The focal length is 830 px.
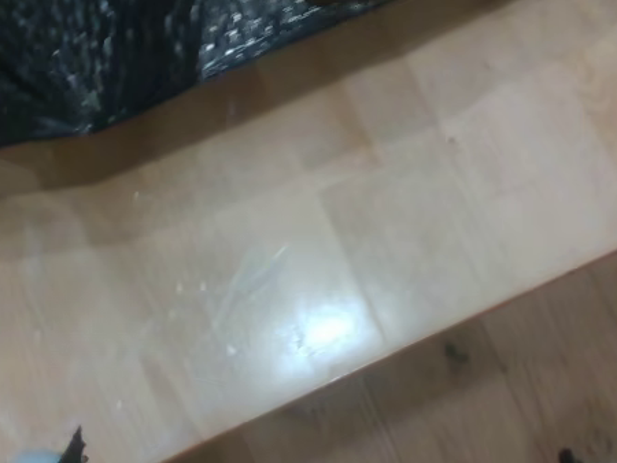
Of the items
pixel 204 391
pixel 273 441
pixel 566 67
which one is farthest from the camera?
pixel 273 441

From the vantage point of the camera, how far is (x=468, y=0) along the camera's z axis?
521mm

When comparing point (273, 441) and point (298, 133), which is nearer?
point (298, 133)

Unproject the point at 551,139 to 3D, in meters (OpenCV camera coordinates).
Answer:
(0.146, -0.056, 0.504)

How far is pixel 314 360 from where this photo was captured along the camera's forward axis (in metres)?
0.463

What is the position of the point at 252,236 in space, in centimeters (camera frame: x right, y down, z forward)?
(-3.2, 0.3, 47.7)

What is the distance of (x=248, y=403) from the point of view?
1.497 ft

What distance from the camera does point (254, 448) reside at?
1172 mm

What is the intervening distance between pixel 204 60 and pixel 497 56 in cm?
18.7

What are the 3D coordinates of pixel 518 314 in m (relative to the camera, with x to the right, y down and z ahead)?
(0.314, 0.124, 1.236)

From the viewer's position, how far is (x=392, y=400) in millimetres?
1199

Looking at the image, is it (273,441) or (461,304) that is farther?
(273,441)

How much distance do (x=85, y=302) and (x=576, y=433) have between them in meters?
0.930

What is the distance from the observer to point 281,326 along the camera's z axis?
18.36 inches

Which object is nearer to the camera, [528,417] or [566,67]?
[566,67]

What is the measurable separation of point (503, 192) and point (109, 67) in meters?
0.233

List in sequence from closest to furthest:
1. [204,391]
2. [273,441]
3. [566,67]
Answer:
[204,391], [566,67], [273,441]

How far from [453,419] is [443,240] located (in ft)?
2.533

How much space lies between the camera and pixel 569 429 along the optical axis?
1.200 metres

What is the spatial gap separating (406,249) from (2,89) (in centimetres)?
23.3

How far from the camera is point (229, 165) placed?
0.486 metres

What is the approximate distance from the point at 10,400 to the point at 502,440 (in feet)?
2.915

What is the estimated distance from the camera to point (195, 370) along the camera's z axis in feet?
1.505
